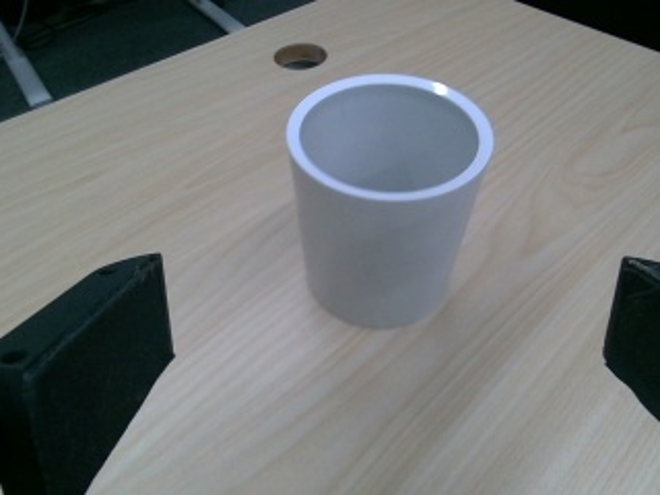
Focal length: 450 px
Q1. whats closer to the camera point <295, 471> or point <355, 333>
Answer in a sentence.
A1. Comparing point <295, 471> with point <355, 333>, the nearer to the camera is point <295, 471>.

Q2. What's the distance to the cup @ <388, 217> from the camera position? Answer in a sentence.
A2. The cup @ <388, 217> sits 6.6 in from the camera.

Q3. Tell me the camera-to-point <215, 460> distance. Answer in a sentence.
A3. The distance between the lens and point <215, 460> is 7.8 in.

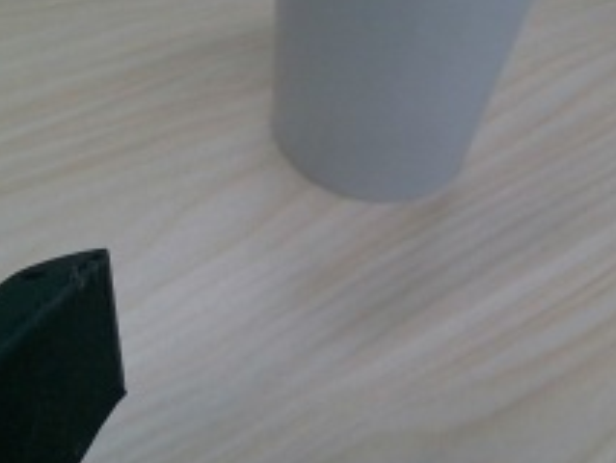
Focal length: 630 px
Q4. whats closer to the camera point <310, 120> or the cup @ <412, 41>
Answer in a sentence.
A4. Comparing point <310, 120> with the cup @ <412, 41>, the nearer to the camera is the cup @ <412, 41>.

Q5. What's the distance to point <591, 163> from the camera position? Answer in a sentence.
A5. Point <591, 163> sits 10.3 in from the camera.

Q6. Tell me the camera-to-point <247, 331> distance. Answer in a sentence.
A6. The distance between the lens and point <247, 331> is 8.1 in.

